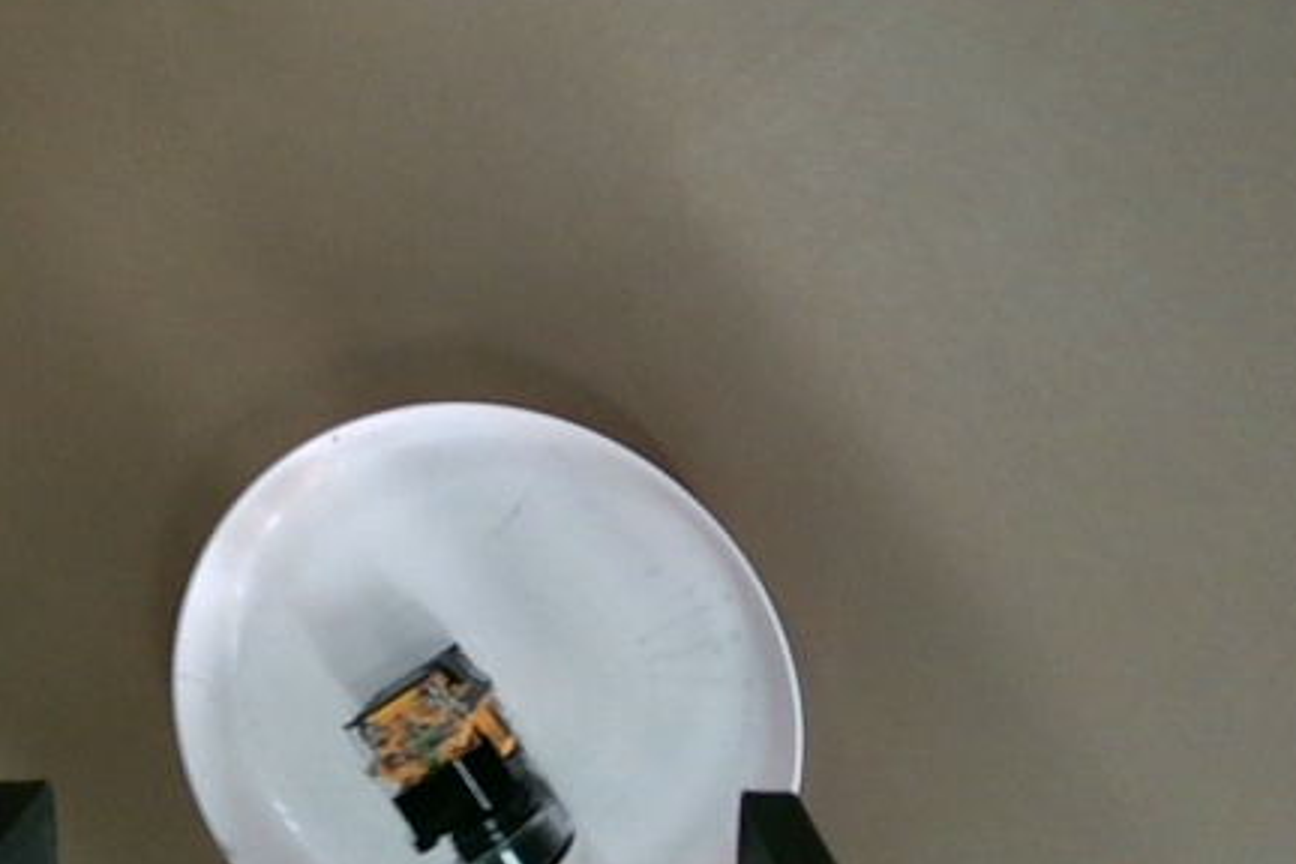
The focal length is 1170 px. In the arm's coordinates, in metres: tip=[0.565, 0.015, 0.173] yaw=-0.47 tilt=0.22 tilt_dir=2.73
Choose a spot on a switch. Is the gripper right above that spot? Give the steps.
Switch: pixel (457, 769)
Where the gripper would land: (574, 523)
Error right in the image ≈ -0.029 m
Error up in the image ≈ -0.064 m
Image right, in the arm's axes = (cos(yaw), sin(yaw)) = (cos(-0.47), sin(-0.47)) = (0.892, -0.453)
Image up, in the arm's axes = (-sin(yaw), cos(yaw)) = (0.453, 0.892)
Move = error right * image right + error up * image up = -0.029 * (0.892, -0.453) + (-0.064) * (0.453, 0.892) = (-0.055, -0.044) m
Target = tip + move = (0.565, 0.015) + (-0.055, -0.044) = (0.510, -0.029) m
Length of the move = sqrt((-0.055)^2 + (-0.044)^2) = 0.070 m
Lined up (within 0.02 m)? 0.070 >= 0.02, so no
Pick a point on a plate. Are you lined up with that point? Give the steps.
Plate: pixel (631, 571)
Where the gripper would land: (574, 523)
Error right in the image ≈ 0.017 m
Error up in the image ≈ -0.013 m
Image right, in the arm's axes = (cos(yaw), sin(yaw)) = (cos(-0.47), sin(-0.47)) = (0.892, -0.453)
Image up, in the arm's axes = (-sin(yaw), cos(yaw)) = (0.453, 0.892)
Move = error right * image right + error up * image up = 0.017 * (0.892, -0.453) + (-0.013) * (0.453, 0.892) = (0.009, -0.019) m
Target = tip + move = (0.565, 0.015) + (0.009, -0.019) = (0.574, -0.004) m
Length of the move = sqrt(0.009^2 + (-0.019)^2) = 0.021 m
Lined up (within 0.02 m)? 0.021 >= 0.02, so no
